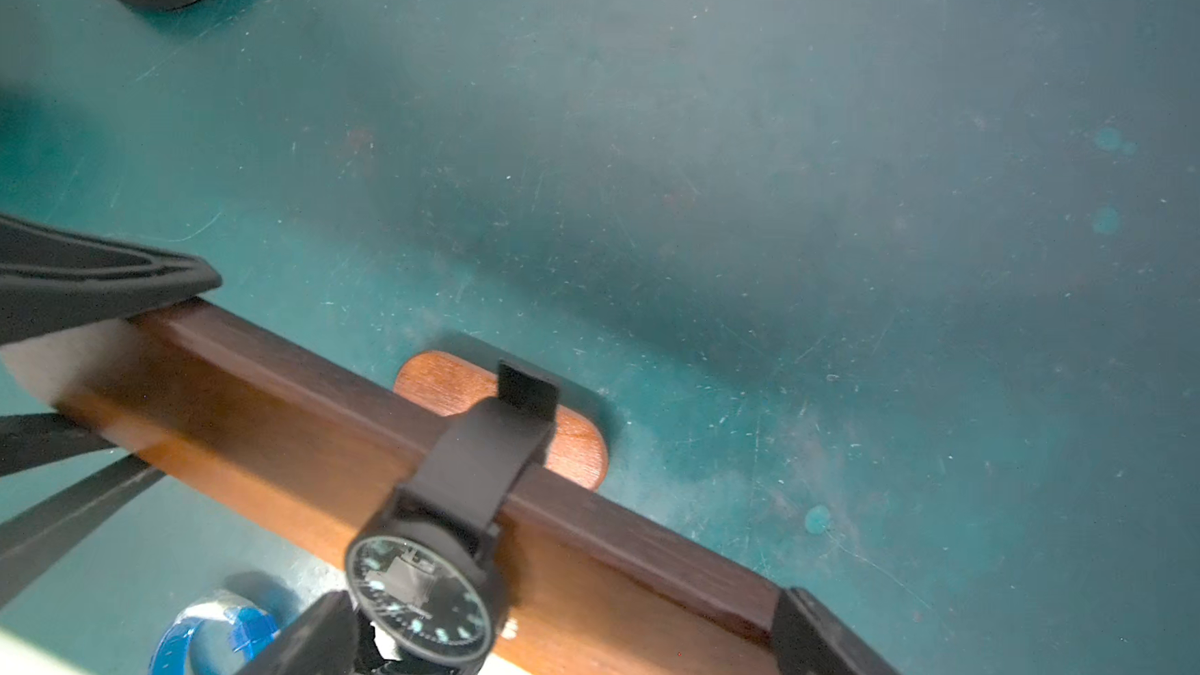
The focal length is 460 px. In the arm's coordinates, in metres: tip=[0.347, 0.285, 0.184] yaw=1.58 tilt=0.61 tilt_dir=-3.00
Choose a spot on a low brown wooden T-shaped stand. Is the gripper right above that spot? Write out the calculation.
Low brown wooden T-shaped stand: pixel (641, 616)
Spot straight below the gripper: (565, 599)
Error right in the image ≈ 0.017 m
Error up in the image ≈ -0.002 m
Image right, in the arm's axes = (cos(yaw), sin(yaw)) = (cos(1.58), sin(1.58)) = (-0.009, 1.000)
Image up, in the arm's axes = (-sin(yaw), cos(yaw)) = (-1.000, -0.009)
Move = error right × image right + error up × image up = 0.017 × (-0.009, 1.000) + (-0.002) × (-1.000, -0.009) = (0.002, 0.017) m
Target = tip + move = (0.347, 0.285) + (0.002, 0.017) = (0.349, 0.302) m
Length of the move = √(0.002² + 0.017²) = 0.017 m
Lined up (within 0.02 m)? 0.017 < 0.02, so yes
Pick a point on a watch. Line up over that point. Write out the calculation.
Watch: pixel (427, 585)
Spot straight below the gripper: (565, 599)
Error right in the image ≈ -0.031 m
Error up in the image ≈ 0.004 m
Image right, in the arm's axes = (cos(yaw), sin(yaw)) = (cos(1.58), sin(1.58)) = (-0.009, 1.000)
Image up, in the arm's axes = (-sin(yaw), cos(yaw)) = (-1.000, -0.009)
Move = error right × image right + error up × image up = -0.031 × (-0.009, 1.000) + 0.004 × (-1.000, -0.009) = (-0.004, -0.031) m
Target = tip + move = (0.347, 0.285) + (-0.004, -0.031) = (0.343, 0.254) m
Length of the move = √((-0.004)² + (-0.031)²) = 0.031 m
Already lined up (within 0.02 m)? 0.031 ≥ 0.02, so no
